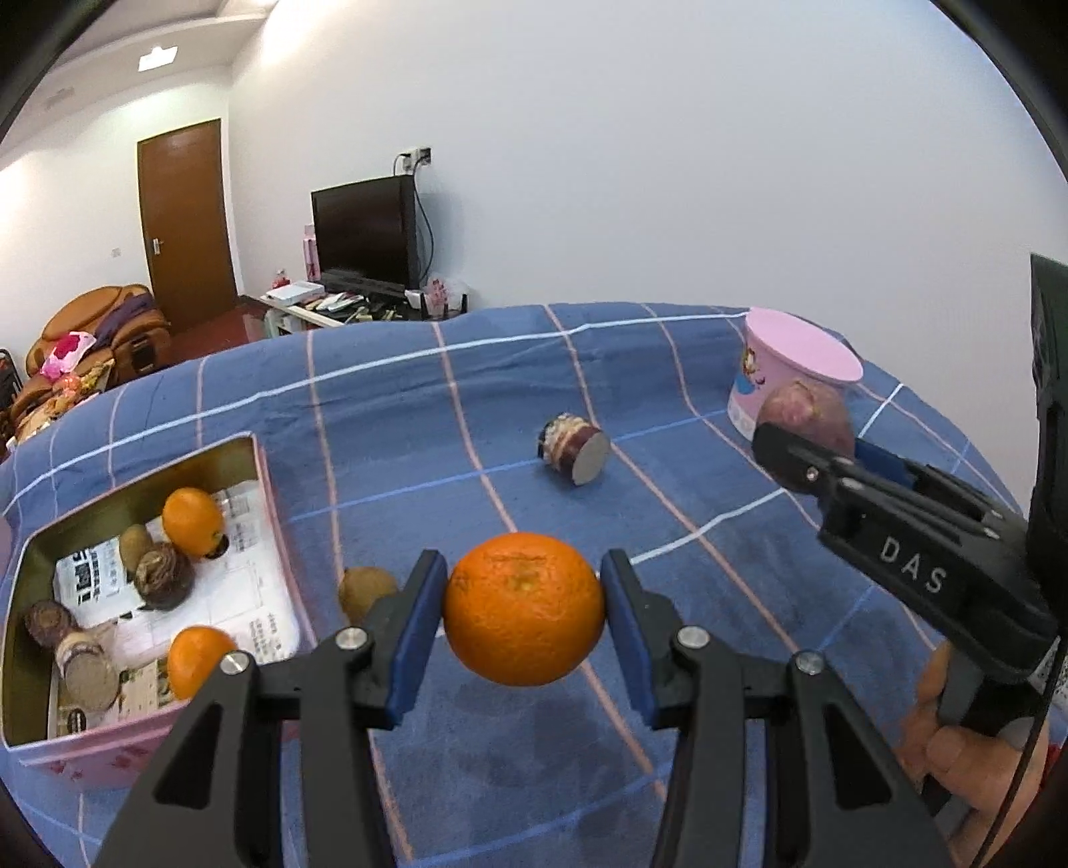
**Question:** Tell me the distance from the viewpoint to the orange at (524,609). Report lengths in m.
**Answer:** It's about 0.096 m away.

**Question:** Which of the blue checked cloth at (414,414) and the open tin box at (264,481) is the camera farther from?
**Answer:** Farther: the blue checked cloth

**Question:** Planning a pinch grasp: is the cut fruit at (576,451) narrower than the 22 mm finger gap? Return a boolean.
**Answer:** false

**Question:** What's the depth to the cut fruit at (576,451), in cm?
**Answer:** It's roughly 22.1 cm from the lens.

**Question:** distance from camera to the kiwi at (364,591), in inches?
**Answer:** It's about 5.9 in away.

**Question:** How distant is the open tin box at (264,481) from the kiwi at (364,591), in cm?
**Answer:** approx 7.4 cm

